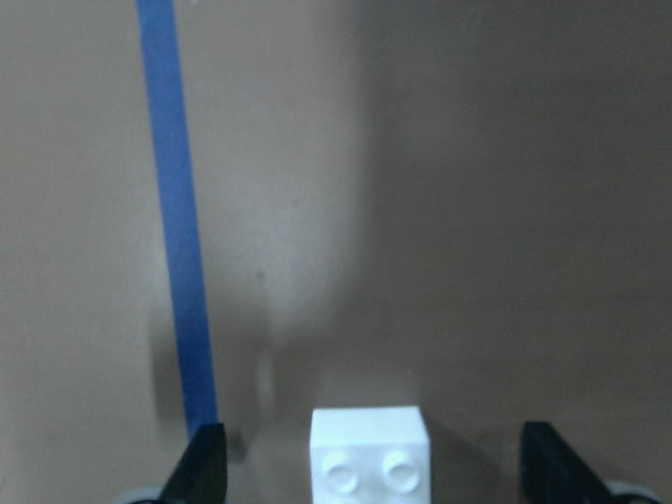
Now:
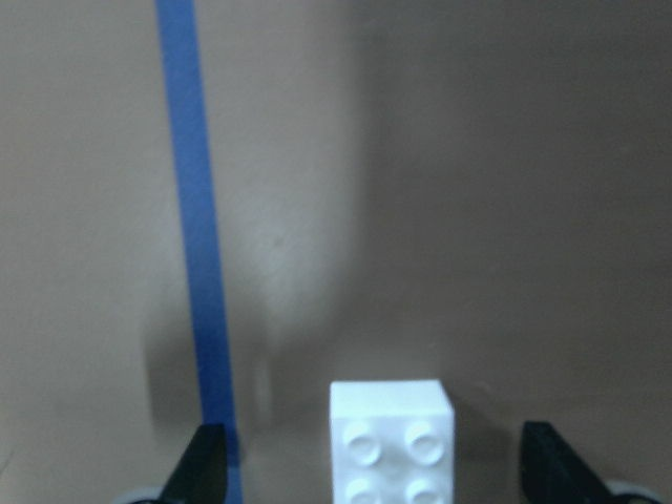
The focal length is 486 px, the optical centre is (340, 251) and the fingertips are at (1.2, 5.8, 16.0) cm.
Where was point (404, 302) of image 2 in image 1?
[383, 332]
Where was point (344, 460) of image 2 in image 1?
[323, 487]
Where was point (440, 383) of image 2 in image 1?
[418, 410]
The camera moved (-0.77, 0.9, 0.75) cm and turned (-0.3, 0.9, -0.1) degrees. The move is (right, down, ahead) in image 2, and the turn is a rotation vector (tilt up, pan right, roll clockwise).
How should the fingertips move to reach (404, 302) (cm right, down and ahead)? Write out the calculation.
Match in image 1: (383, 332)
Lens distortion: small
With the camera's turn undone = (383, 332) rotated by (0.3, -0.9, 0.1) degrees = (375, 329)
Parallax in x = 375 - 404 = -29 px
Pixels from centre = 375 - 340 = 35 px
Depth = (focal length * move right - pixels from centre * move ahead) / parallax = (486 * (-0.77) - 35 * 0.75) / (-29) = (-374.22 - 26.25) / (-29) = -400.47 / (-29) = 13.8 cm
Right of the camera = (x - centre x) * depth / focal length = (404 - 340) * 13.8 / 486 = 1.8 cm
Down from the camera = (y - centre y) * depth / focal length = (302 - 251) * 13.8 / 486 = 1.4 cm
Offset = (right, down, depth) - fingertips = (1.8, 1.4, 13.8) - (1.2, 5.8, 16.0) = (0.6, -4.4, -2.2) cm
If I closed now, would that point be between the fingertips? no
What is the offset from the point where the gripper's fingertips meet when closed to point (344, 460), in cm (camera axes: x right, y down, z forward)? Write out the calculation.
Match in image 1: (323, 487)
Lens distortion: small
With the camera's turn undone = (323, 487) rotated by (0.3, -0.9, 0.1) degrees = (315, 484)
Parallax in x = 315 - 344 = -29 px
Pixels from centre = 315 - 340 = -25 px
Depth = (focal length * move right - pixels from centre * move ahead) / parallax = (486 * (-0.77) - (-25) * 0.75) / (-29) = (-374.22 - (-18.75)) / (-29) = -355.47 / (-29) = 12.3 cm
Right of the camera = (x - centre x) * depth / focal length = (344 - 340) * 12.3 / 486 = 0.1 cm
Down from the camera = (y - centre y) * depth / focal length = (460 - 251) * 12.3 / 486 = 5.3 cm
Offset = (right, down, depth) - fingertips = (0.1, 5.3, 12.3) - (1.2, 5.8, 16.0) = (-1.1, -0.5, -3.7) cm
If I closed now, would that point be between the fingertips? maybe
